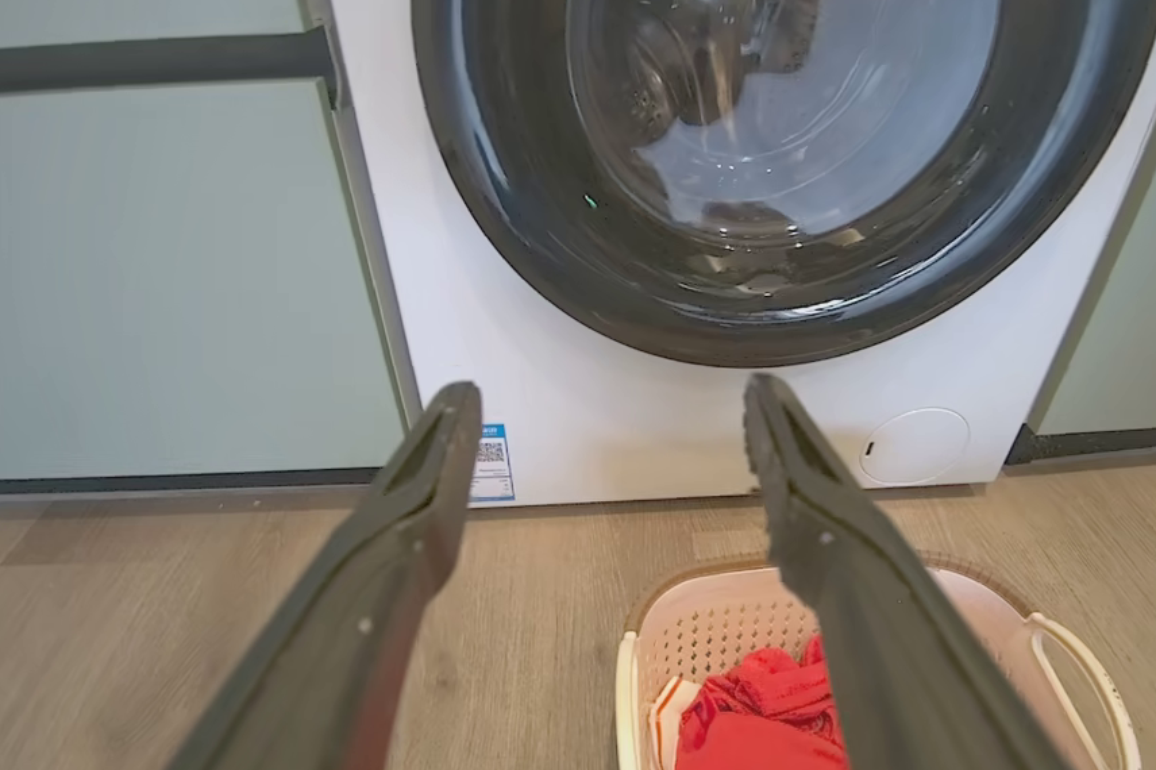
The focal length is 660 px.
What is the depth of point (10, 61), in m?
0.43
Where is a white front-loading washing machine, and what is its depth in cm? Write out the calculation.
Location: (756, 79)
Opposite edges: (368, 176), (1131, 176)
Apparent size = 1131 - 368 = 763 px
Physical size ≈ 59.3 cm
Depth = focal length · physical size / apparent size = 660 · 59.3 / 763 = 51.3 cm
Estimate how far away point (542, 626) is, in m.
0.61
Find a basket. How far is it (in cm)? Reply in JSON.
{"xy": [725, 612], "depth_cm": 50.8}
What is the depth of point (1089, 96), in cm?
44.3
